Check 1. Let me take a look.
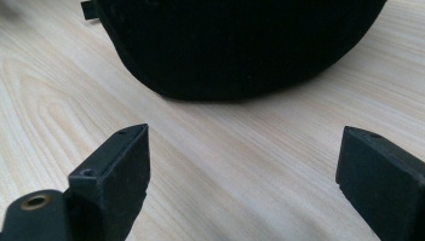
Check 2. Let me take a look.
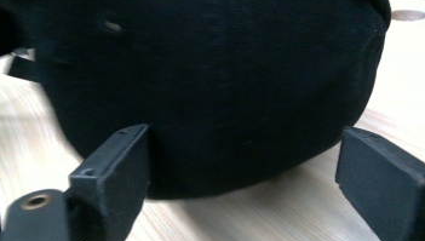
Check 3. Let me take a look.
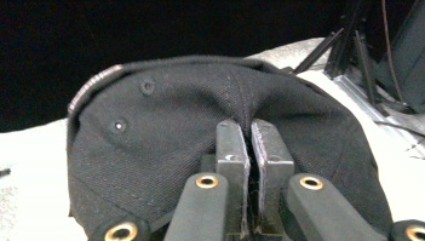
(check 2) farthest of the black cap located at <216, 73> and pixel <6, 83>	Pixel <6, 83>.
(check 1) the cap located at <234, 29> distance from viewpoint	12.2 cm.
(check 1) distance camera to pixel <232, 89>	15.4 cm.
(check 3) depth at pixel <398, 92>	126.6 cm.
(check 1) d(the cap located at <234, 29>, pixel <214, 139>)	6.3 cm.
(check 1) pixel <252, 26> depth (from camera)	12.1 cm.
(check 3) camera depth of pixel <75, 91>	110.4 cm.
